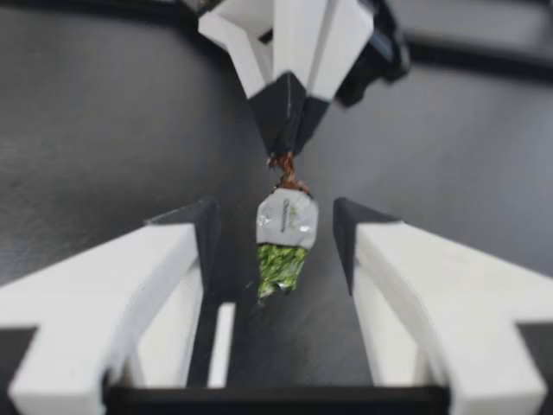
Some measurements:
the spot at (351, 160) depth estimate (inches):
20.2
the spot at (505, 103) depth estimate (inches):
23.9
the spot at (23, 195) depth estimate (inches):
16.9
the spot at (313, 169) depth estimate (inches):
19.6
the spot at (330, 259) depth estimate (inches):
17.4
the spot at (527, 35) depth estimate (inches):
27.3
